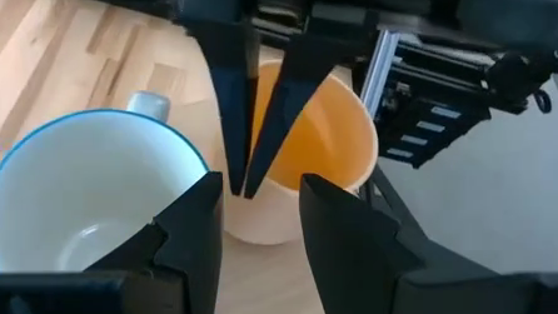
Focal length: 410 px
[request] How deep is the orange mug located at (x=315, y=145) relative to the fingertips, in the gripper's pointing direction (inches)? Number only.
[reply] 5.2
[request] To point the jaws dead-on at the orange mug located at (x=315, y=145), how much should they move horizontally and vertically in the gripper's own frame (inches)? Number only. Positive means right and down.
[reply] (1.7, 1.7)
